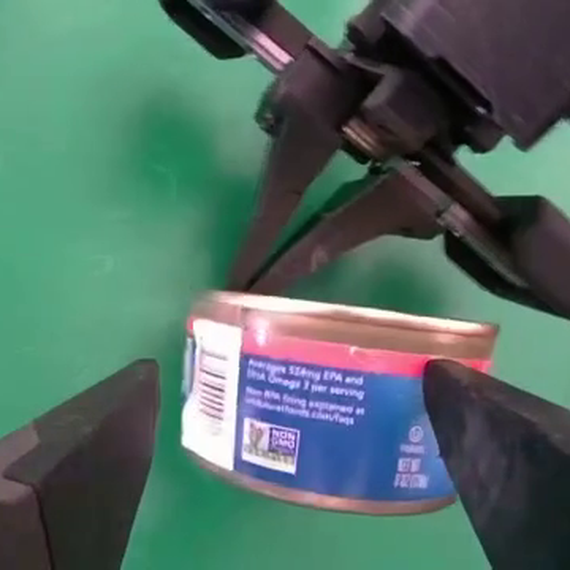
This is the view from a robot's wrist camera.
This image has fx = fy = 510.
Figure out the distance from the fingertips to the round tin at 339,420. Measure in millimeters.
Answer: 13
